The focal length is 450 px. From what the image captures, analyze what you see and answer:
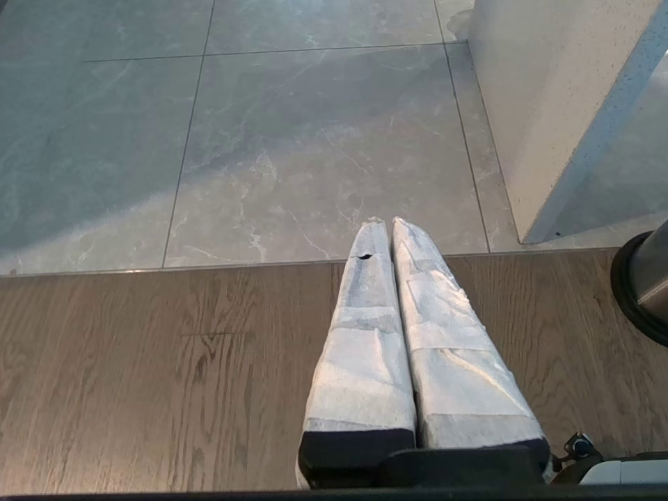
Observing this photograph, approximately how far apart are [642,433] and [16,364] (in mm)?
1007

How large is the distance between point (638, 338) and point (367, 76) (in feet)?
2.595

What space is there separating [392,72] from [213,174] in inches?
19.36

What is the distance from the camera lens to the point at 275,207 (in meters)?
0.906

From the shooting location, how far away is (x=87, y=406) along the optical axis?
73.0 centimetres

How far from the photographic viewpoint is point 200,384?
740mm

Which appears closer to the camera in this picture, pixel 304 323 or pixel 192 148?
pixel 304 323

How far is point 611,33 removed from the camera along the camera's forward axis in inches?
20.00

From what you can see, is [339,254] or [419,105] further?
[419,105]

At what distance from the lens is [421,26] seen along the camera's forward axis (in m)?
1.180

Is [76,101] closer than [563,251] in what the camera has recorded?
No

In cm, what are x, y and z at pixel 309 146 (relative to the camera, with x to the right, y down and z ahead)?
(-5.0, -22.3, 98.2)

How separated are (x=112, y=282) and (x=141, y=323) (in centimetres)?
10.7

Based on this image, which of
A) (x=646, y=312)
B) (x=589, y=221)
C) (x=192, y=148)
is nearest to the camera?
(x=646, y=312)

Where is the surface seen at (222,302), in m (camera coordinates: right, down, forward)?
(-0.196, 0.092, 0.809)

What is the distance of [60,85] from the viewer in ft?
3.698

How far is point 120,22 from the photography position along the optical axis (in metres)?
1.249

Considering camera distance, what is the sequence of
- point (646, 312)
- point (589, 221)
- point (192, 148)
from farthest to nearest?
point (192, 148), point (589, 221), point (646, 312)

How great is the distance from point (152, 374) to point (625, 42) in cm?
79.7

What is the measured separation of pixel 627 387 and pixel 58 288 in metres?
0.986

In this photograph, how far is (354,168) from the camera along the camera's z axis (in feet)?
3.107

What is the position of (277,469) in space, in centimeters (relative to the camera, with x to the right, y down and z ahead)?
(-8.4, 32.7, 67.4)

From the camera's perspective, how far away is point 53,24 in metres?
1.261
